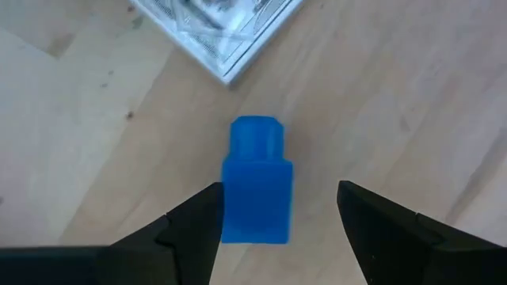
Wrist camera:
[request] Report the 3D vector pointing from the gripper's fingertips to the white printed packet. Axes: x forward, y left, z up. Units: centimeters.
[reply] [1.0, 2.6, 7.2]
